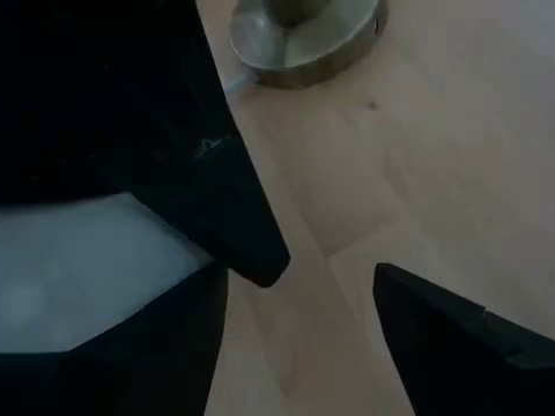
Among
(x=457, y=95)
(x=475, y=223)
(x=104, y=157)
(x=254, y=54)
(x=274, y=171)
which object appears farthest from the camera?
(x=254, y=54)

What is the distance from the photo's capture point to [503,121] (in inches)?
6.48

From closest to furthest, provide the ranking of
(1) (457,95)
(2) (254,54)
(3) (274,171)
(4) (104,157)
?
(4) (104,157) < (1) (457,95) < (3) (274,171) < (2) (254,54)

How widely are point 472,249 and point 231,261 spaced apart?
108mm

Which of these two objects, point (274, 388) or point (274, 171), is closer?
point (274, 388)

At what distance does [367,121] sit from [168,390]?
16.4cm

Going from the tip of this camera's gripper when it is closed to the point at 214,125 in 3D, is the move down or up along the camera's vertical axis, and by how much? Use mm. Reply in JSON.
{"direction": "up", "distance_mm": 38}

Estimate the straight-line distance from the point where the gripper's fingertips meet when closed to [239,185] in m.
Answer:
0.038

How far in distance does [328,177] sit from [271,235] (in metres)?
0.104

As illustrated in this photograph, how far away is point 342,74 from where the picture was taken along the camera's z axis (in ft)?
0.688

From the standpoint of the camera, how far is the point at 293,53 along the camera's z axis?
209mm

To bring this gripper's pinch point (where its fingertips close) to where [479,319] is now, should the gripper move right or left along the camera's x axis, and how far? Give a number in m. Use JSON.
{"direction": "right", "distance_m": 0.031}

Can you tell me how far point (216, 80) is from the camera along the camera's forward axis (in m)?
0.087

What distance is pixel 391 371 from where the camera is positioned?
14.5 cm

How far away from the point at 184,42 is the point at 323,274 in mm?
118

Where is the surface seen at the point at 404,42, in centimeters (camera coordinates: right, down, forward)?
(6.7, -8.8, 20.2)

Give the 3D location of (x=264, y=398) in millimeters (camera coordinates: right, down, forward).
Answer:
(-6, 81, 160)

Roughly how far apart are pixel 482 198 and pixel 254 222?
11.3 cm

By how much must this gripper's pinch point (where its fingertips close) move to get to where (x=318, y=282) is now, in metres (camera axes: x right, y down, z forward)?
(0.012, 0.014, 0.061)

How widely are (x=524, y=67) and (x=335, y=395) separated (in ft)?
0.538

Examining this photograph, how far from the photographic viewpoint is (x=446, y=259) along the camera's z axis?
0.153m

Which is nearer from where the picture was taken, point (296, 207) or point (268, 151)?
point (296, 207)

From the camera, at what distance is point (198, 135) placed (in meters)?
0.079

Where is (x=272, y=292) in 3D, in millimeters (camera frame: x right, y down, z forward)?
(-3, 40, 177)

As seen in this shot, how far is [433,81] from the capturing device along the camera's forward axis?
186 millimetres

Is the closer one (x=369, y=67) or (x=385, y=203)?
(x=385, y=203)

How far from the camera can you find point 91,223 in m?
0.102
